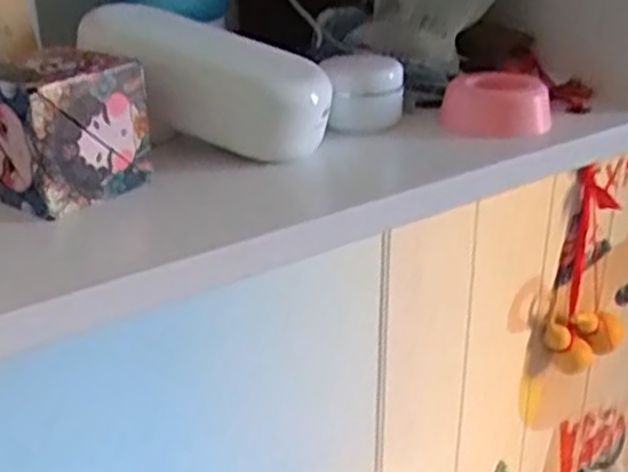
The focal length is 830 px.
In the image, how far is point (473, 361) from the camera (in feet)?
3.10

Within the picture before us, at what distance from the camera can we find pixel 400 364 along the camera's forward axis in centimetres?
90.1

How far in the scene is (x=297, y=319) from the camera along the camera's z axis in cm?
86.1

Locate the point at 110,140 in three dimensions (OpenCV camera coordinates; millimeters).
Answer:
(-93, -44, 377)

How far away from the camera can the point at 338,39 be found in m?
0.57

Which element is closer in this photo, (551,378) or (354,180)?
(354,180)

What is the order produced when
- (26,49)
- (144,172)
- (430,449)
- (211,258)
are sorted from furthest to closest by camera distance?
1. (430,449)
2. (26,49)
3. (144,172)
4. (211,258)

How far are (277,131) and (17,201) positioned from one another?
0.13 metres

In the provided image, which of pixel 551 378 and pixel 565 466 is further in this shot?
pixel 565 466

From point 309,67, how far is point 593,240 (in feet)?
2.21

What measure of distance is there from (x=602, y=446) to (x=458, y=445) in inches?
12.39

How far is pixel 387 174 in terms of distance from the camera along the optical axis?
468 millimetres

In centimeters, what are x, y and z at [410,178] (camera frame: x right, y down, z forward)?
(5.4, -3.3, 47.2)

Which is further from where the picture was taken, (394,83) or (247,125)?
(394,83)

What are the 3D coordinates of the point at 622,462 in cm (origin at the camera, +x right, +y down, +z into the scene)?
(45.3, 33.1, 123.0)

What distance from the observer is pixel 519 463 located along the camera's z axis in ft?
3.53

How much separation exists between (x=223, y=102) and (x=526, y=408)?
75.1 centimetres

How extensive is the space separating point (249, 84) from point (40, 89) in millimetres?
108

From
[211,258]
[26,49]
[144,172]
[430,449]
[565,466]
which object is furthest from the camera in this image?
[565,466]

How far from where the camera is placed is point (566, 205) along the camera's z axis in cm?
93.8

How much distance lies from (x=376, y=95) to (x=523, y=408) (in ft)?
2.23

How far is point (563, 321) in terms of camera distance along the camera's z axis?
99.2cm

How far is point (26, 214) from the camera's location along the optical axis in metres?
0.37
